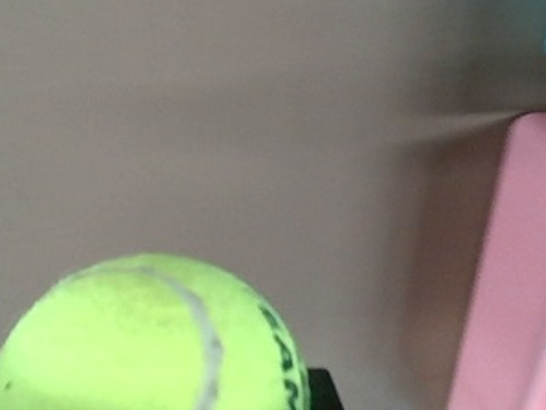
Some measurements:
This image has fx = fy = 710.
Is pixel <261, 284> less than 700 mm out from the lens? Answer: yes
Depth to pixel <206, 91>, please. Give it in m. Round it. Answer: 0.39 m
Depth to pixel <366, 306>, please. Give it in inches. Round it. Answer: 20 in
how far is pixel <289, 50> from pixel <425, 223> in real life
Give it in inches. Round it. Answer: 6 in
